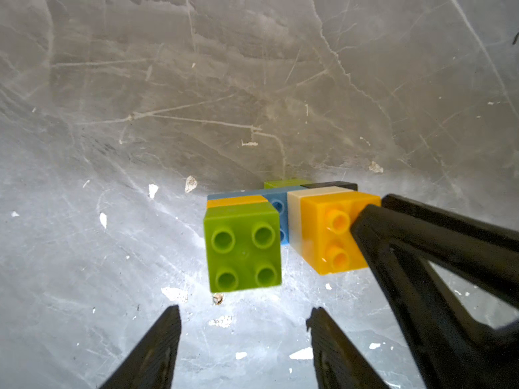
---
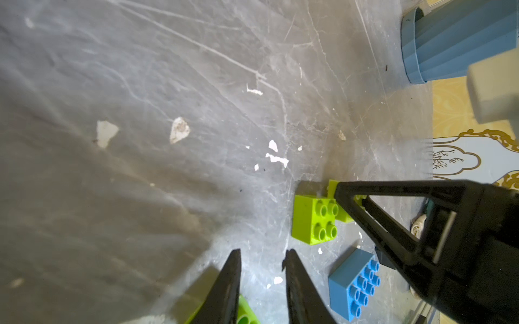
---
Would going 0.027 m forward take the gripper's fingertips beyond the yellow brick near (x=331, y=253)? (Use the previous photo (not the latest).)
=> yes
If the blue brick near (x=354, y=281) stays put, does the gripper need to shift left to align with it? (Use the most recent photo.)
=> no
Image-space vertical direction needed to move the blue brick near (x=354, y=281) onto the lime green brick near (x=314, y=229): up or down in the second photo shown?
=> up
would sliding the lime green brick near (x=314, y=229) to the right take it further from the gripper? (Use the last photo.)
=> yes
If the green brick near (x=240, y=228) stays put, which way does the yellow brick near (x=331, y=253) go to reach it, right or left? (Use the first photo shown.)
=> left
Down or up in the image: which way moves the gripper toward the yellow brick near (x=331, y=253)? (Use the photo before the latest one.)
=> up
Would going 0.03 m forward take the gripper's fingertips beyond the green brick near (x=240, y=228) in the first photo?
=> yes
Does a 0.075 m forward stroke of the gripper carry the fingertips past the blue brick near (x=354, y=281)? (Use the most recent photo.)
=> yes
